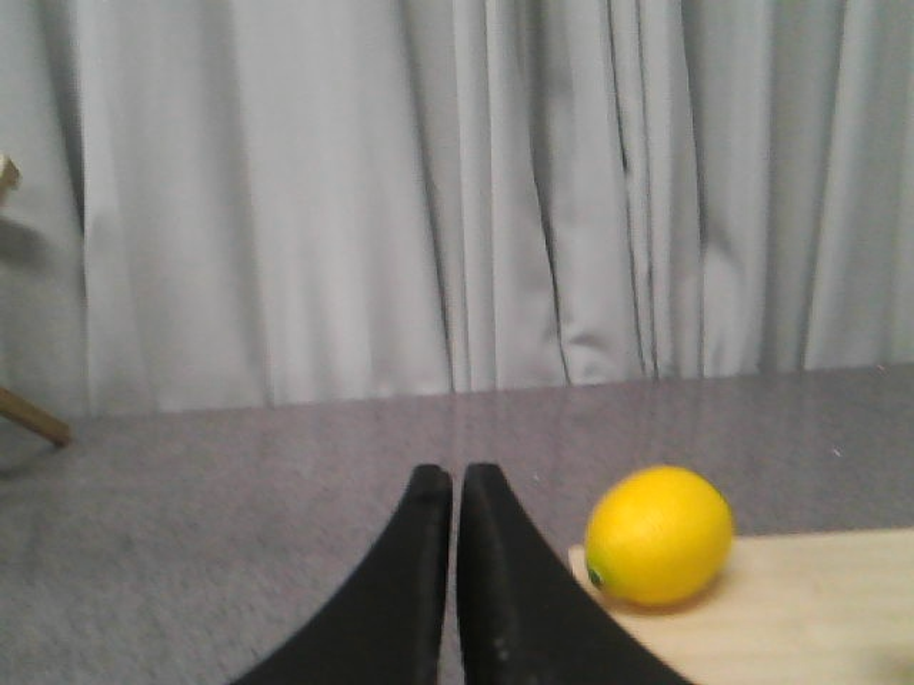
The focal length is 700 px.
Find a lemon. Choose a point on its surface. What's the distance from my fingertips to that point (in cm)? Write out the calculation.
Where the fingertips would meet: pixel (455, 514), depth ≈ 11.6 cm
Lemon: pixel (659, 538), depth ≈ 36.6 cm
Ahead = object depth − fingertip depth = 36.6 − 11.6 = 25.0 cm
Right of the fingertips ≈ 10.4 cm
Down from the fingertips ≈ 8.3 cm
Total distance = √(ahead² + right² + down²) = √(25.0² + 10.4² + 8.3²) = 28.3 cm
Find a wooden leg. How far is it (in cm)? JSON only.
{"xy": [17, 410], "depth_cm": 61.2}
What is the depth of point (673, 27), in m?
0.658
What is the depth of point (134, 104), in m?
0.651
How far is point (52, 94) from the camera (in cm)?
66.0
